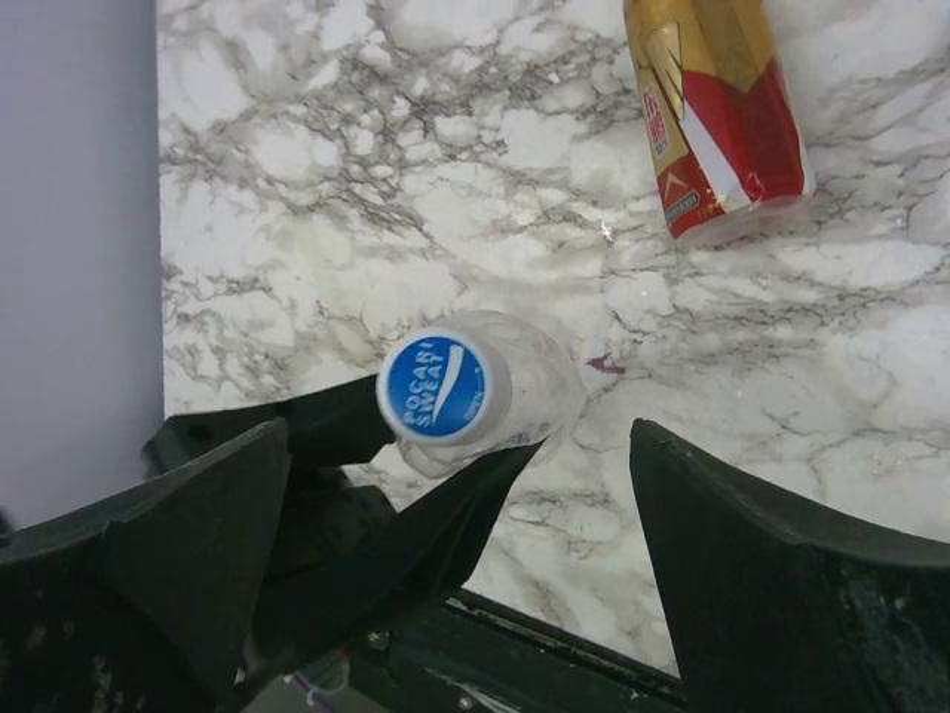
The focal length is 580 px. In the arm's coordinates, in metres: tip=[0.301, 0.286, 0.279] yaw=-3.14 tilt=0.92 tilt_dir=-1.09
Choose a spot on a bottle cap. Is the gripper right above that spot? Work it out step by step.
Bottle cap: at (443, 386)
Where the gripper would land: (456, 437)
Offset right in the picture ≈ 0.003 m
Offset up in the picture ≈ 0.014 m
Picture right, in the arm's axes = (cos(yaw), sin(yaw)) = (cos(-3.14), sin(-3.14)) = (-1.000, -0.002)
Picture up, in the arm's axes = (-sin(yaw), cos(yaw)) = (0.002, -1.000)
Move = offset right × picture right + offset up × picture up = 0.003 × (-1.000, -0.002) + 0.014 × (0.002, -1.000) = (-0.003, -0.014) m
Target = tip + move = (0.301, 0.286) + (-0.003, -0.014) = (0.298, 0.272) m
Distance to move = √((-0.003)² + (-0.014)²) = 0.014 m
Lined up (within 0.02 m)? 0.014 < 0.02, so yes
